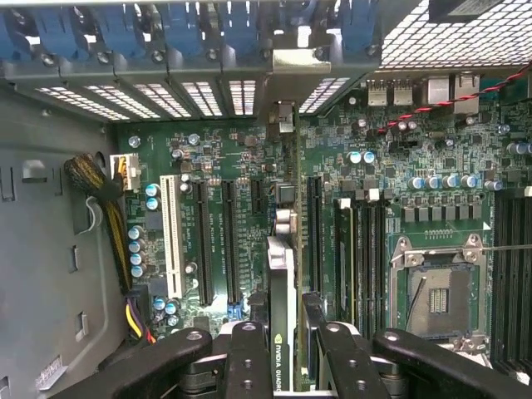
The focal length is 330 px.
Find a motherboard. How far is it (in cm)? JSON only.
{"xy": [400, 208], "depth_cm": 24.6}
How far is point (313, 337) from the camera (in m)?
0.117
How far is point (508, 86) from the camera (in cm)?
23.3
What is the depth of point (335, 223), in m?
0.243
